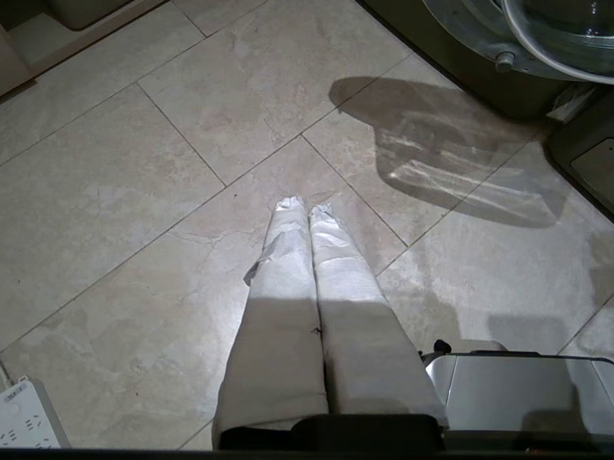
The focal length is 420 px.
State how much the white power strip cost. Can't tell from a photo
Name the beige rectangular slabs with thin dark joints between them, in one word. Tiles
In terms of depth, which comes first from the camera: the spot at (523, 394) or the spot at (27, 408)? Answer in JSON. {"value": "spot at (523, 394)"}
What's the distance from my viewpoint to the spot at (466, 365) (centimetres)? Answer in JSON. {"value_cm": 54.7}
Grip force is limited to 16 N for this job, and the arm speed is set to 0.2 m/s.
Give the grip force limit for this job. 16 N
Out of the spot at (299, 163) and the white power strip at (23, 418), which is closer in? Answer in JSON. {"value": "white power strip at (23, 418)"}
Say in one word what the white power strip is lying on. Floor
